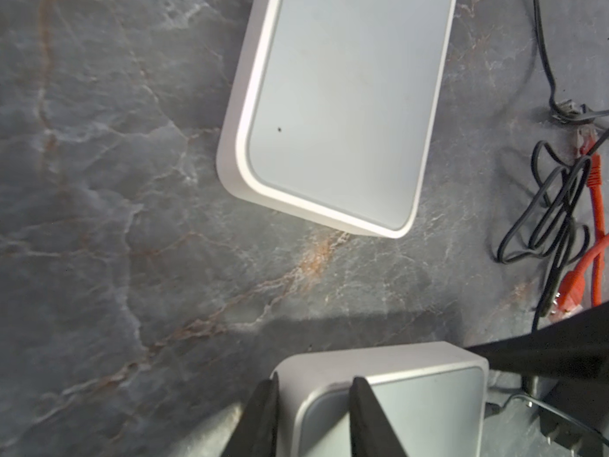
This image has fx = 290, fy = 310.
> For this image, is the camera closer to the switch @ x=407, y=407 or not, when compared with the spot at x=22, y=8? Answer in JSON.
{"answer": false}
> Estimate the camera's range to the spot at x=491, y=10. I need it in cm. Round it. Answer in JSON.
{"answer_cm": 16}
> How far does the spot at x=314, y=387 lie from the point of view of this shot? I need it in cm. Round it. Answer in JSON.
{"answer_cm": 9}
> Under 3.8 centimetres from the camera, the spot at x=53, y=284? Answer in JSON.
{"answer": false}
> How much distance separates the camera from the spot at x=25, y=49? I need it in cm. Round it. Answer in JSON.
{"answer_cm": 7}
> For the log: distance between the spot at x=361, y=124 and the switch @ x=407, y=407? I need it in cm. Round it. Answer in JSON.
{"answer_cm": 10}
